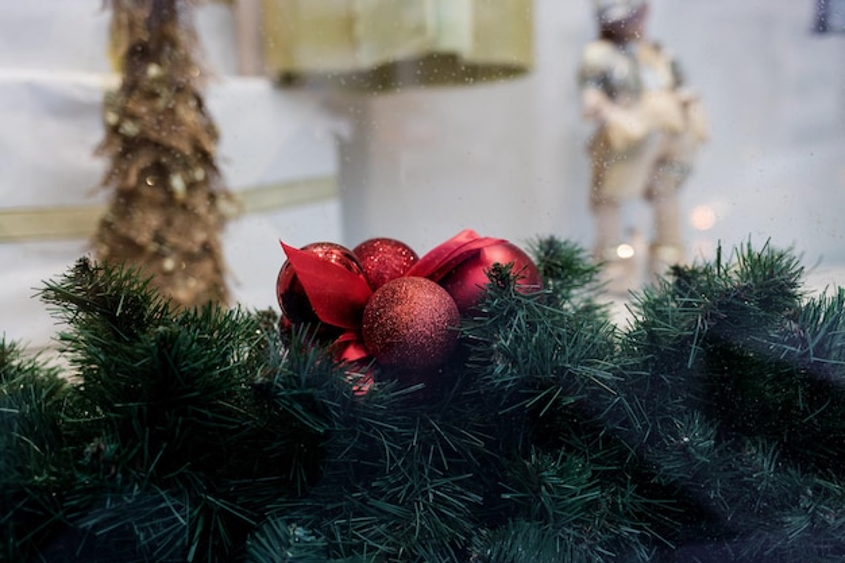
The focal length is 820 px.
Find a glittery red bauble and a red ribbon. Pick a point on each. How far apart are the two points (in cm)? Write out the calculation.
Glittery red bauble: at (478, 278), depth ≈ 52.8 cm
Red ribbon: at (357, 292), depth ≈ 53.4 cm
Difference in the image plane ≈ 7.9 cm
Depth difference = 53.4 − 52.8 = 0.6 cm
Total distance = √(difference in the image plane² + depth difference²) = √(7.9² + 0.6²) = 7.9 cm
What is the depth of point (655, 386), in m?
0.497
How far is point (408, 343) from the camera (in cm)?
48.6
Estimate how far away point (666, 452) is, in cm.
48.2
